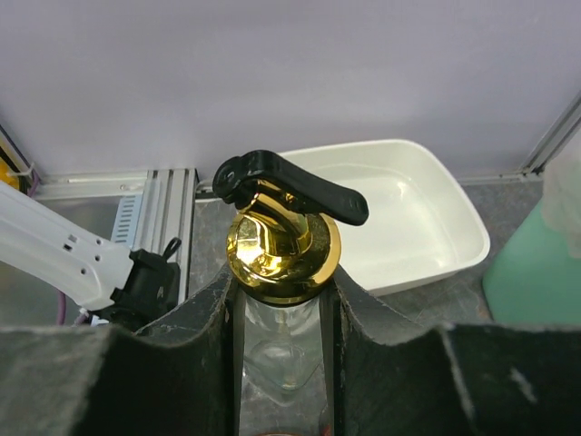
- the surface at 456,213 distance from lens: 57.8 cm
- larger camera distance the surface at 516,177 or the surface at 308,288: the surface at 516,177
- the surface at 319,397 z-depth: 45.1 cm
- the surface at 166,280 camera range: 41.2 cm
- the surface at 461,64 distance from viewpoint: 57.1 cm
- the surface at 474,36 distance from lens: 53.8 cm
